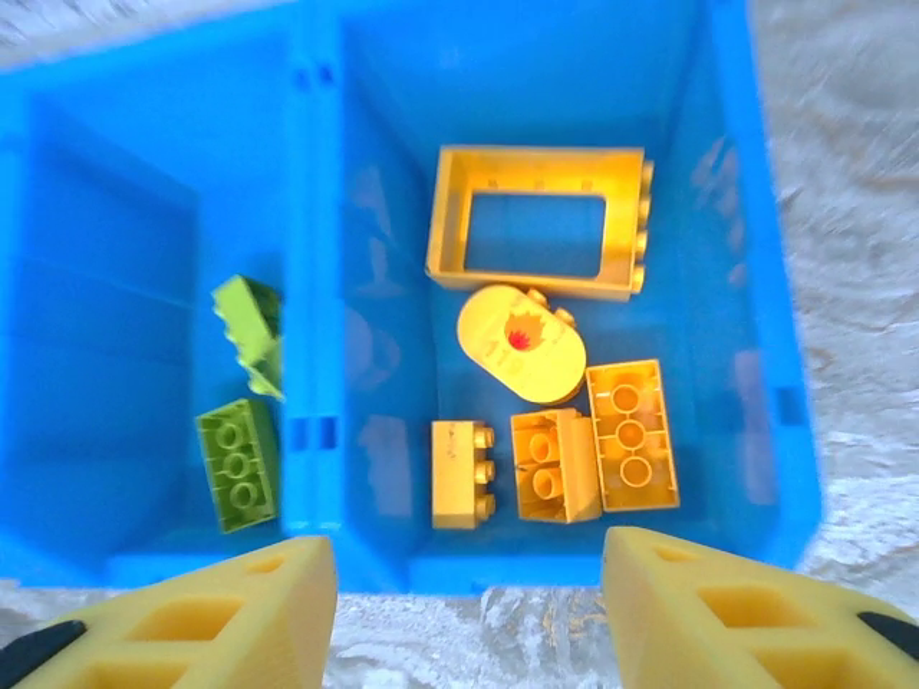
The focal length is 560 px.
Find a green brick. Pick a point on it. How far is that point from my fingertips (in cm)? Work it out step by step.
Where the fingertips would meet: at (467, 557), depth ≈ 9.3 cm
Green brick: at (234, 431), depth ≈ 29.8 cm
Ahead = object depth - fingertip depth = 29.8 - 9.3 = 20.5 cm
Right of the fingertips ≈ -12.2 cm
Down from the fingertips ≈ 1.1 cm
Total distance = √(ahead² + right² + down²) = √(20.5² + (-12.2)² + 1.1²) = 23.9 cm
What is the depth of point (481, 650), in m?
0.270
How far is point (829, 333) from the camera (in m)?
0.256
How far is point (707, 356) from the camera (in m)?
0.224
